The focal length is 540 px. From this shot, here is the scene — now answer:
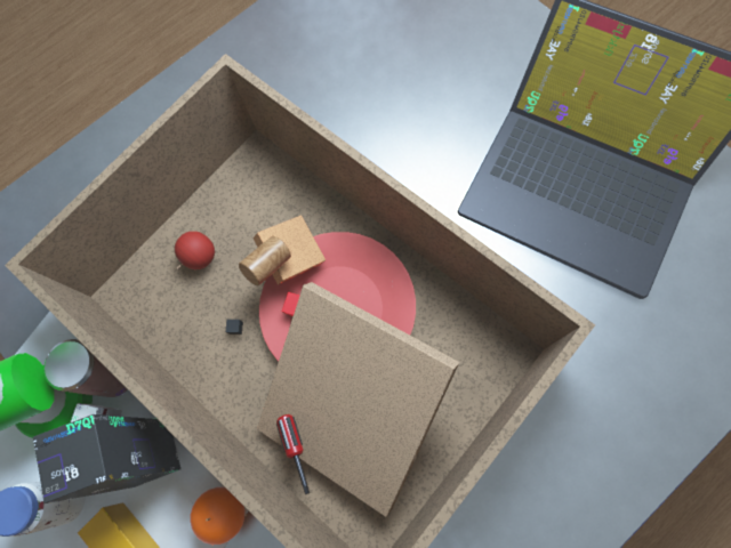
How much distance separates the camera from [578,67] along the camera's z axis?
0.792 m

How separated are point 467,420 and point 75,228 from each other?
591 mm

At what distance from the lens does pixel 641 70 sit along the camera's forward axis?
2.482 feet

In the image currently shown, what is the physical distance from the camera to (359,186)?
2.520 feet

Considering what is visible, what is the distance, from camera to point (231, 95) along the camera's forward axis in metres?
0.800

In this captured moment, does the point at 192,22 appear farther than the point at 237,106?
Yes

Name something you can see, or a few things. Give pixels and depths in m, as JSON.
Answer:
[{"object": "can", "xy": [80, 371], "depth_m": 0.685}, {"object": "box", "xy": [103, 456], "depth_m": 0.578}, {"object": "jar", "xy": [32, 510], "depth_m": 0.648}]

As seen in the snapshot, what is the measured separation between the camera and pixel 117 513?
28.15 inches

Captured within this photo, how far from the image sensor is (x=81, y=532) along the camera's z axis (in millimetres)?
690

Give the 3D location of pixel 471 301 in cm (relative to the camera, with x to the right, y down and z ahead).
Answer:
(15.6, 4.1, 79.9)

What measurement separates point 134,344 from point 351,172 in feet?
1.312

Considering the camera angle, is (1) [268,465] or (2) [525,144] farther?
(2) [525,144]

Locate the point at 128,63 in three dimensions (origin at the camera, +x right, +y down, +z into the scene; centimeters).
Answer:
(-74.7, -66.4, 170.7)

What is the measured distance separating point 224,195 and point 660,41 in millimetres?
668

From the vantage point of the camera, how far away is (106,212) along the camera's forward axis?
2.459 ft

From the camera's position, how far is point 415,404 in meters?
0.633

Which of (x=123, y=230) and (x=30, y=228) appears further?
(x=30, y=228)

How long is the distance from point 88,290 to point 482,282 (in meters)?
0.588
